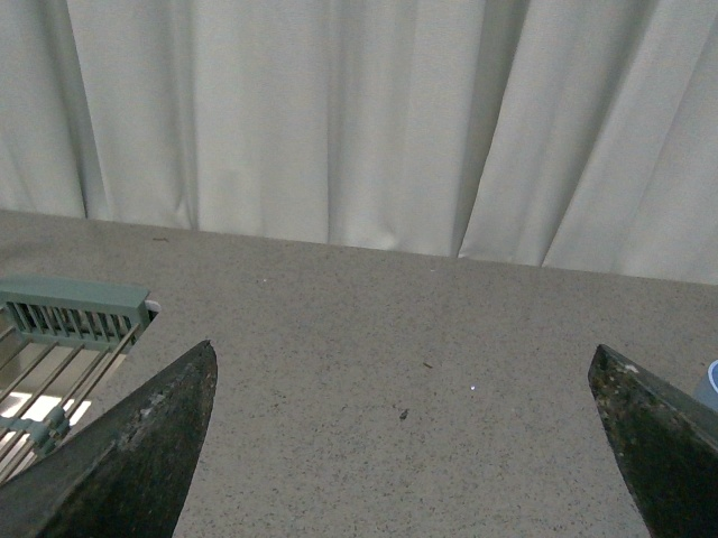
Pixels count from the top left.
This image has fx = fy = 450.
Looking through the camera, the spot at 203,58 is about 0.563 m away.
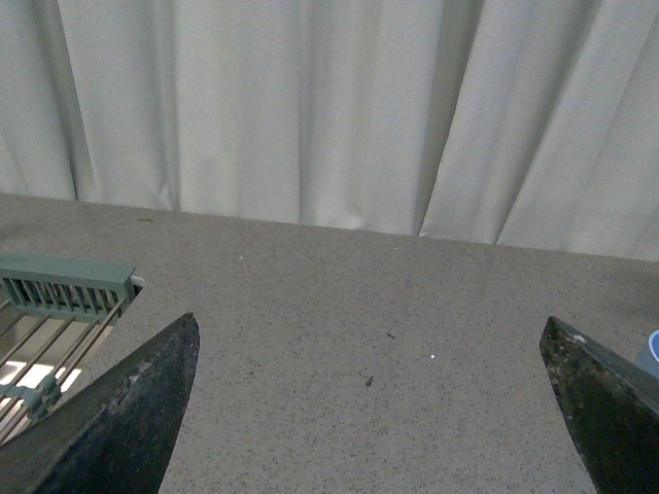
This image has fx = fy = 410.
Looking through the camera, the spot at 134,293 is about 0.532 m away.
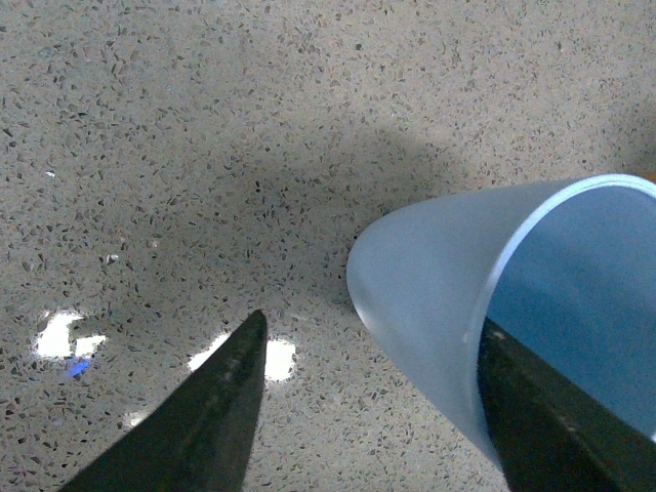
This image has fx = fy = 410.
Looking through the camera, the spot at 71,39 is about 0.144 m away.
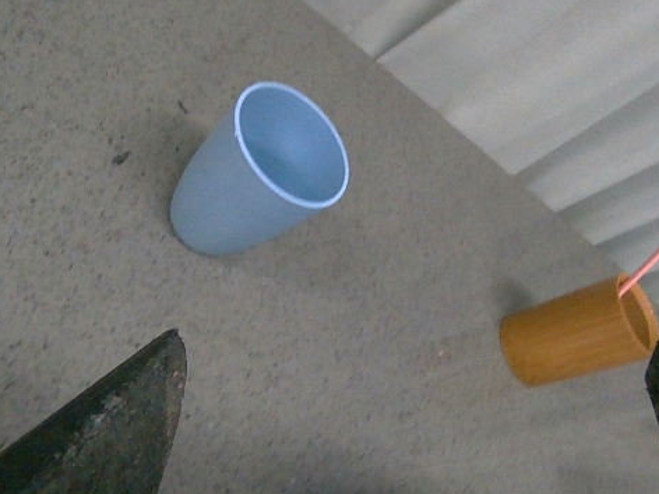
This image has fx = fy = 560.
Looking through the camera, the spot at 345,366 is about 0.408 m away.
